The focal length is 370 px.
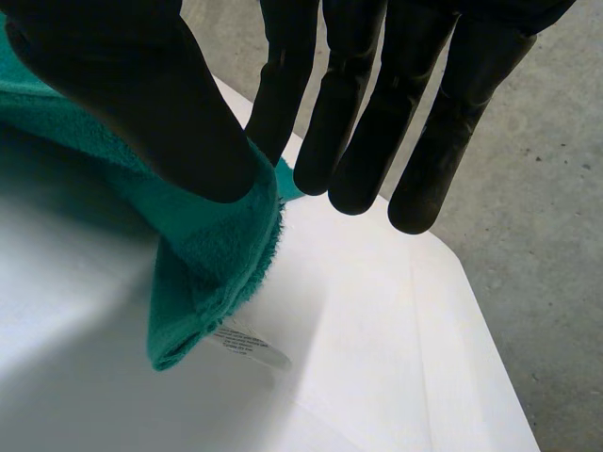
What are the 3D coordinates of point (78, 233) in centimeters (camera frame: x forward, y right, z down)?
(18.1, -10.8, 0.5)

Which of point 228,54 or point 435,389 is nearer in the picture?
point 435,389

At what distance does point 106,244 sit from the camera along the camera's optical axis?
0.186 m

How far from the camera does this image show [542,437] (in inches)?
31.44

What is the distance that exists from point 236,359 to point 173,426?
0.157 feet

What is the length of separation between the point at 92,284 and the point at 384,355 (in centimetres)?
20.1

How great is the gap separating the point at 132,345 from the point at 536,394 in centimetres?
88.4

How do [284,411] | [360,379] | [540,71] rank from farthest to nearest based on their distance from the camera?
[540,71] > [360,379] > [284,411]

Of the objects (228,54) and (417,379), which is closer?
(417,379)

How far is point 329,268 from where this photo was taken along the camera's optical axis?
1.072ft

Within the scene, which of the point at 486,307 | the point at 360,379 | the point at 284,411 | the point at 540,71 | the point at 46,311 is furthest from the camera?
the point at 486,307

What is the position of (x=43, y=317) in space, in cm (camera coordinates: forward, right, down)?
(14.2, -9.8, 3.7)

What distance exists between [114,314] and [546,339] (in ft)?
2.686

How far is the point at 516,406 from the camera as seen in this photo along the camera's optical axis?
13.75 inches

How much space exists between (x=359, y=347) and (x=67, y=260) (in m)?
0.188

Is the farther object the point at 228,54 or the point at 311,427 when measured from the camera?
the point at 228,54

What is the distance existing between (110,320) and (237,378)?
64 mm

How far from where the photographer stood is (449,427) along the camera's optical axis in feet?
0.837

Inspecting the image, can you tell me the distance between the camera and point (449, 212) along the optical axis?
681mm

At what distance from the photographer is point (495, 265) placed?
2.279ft

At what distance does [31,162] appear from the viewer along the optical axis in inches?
7.91

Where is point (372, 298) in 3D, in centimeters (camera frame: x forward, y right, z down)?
(33.2, 6.6, 6.7)

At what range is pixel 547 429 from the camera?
0.787 metres
